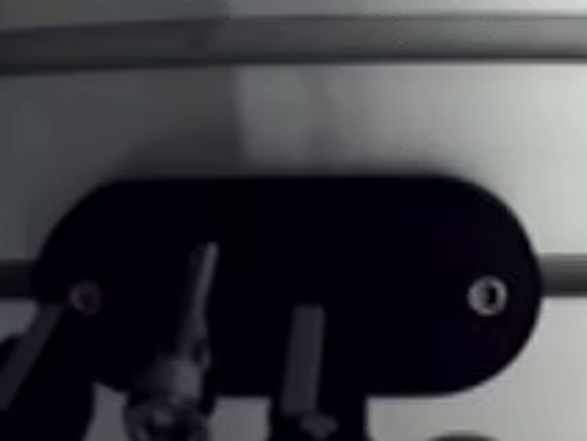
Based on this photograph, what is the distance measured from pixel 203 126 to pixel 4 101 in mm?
43

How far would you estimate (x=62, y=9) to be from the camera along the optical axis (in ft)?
0.686

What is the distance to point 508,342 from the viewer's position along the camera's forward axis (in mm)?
209

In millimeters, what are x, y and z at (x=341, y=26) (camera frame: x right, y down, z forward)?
(9, -39, 210)

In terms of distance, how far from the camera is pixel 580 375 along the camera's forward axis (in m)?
0.224

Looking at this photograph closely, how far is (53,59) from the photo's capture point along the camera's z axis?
8.57 inches

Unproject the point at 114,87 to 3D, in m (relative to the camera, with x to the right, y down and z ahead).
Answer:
(-0.037, -0.027, 0.214)

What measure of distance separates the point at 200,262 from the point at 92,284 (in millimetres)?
32

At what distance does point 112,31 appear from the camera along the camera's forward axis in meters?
0.215

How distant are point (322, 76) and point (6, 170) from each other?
0.070m

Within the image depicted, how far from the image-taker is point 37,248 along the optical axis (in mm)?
227

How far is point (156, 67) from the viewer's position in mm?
212

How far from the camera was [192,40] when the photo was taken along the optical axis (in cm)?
21.3

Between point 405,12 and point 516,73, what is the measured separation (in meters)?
0.025

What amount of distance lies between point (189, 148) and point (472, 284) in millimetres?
63

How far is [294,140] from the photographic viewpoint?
21.4 centimetres

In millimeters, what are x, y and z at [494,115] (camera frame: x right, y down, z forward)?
(40, -21, 208)

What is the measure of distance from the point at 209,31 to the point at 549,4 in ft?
0.223
